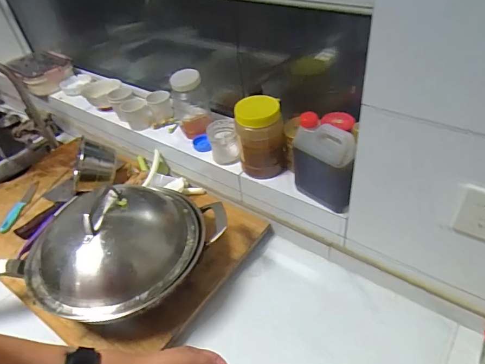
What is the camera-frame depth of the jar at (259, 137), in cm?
76.0
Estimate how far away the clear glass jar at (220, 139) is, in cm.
83.0
